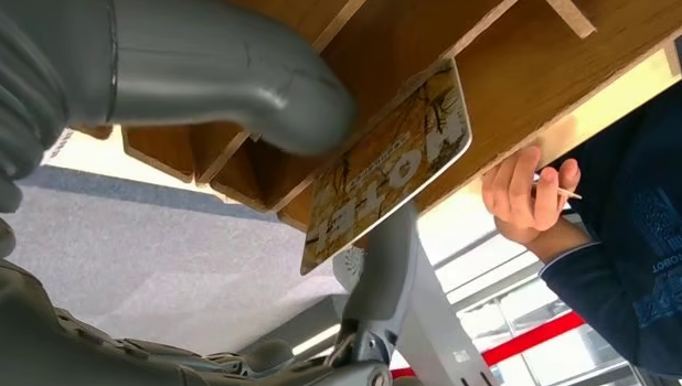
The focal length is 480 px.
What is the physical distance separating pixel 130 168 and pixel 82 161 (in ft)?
0.098

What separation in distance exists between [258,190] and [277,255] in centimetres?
215.7

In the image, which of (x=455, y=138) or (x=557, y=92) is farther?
(x=557, y=92)

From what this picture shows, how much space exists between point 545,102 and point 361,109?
0.048 metres

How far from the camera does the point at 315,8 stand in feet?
0.386

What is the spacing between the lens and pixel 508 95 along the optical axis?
0.133 m

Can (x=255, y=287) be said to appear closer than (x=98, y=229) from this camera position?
No

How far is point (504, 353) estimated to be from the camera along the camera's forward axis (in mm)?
1376

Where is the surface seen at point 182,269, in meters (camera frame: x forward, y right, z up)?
(2.050, -0.689, -0.336)

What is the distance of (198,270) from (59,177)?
82.3 centimetres

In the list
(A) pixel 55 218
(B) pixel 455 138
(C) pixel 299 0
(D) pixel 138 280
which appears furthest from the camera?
(D) pixel 138 280

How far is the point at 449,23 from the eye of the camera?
0.116 m

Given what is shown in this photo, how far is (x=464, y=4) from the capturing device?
0.114 meters

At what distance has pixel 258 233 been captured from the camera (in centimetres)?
206.3

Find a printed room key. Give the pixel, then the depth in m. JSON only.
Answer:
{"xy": [389, 164], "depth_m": 0.113}

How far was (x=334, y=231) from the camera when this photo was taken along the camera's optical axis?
4.56 inches

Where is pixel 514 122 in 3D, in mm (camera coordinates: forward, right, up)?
(130, 47, 19)

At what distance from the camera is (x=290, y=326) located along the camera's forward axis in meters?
2.929
